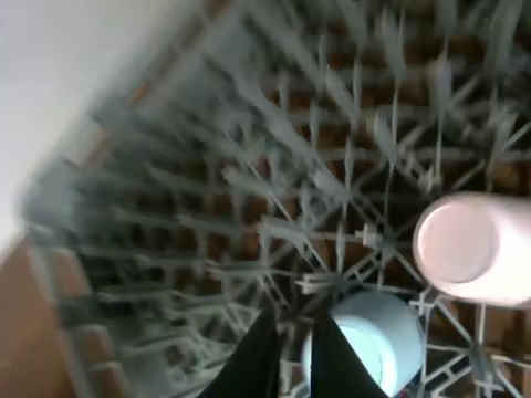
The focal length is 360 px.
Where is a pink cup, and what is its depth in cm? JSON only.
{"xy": [497, 253], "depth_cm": 18.5}
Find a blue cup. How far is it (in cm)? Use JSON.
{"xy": [381, 336], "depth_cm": 20.4}
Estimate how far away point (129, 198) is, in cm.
42.2
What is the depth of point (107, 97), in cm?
34.8
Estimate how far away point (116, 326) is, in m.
0.359
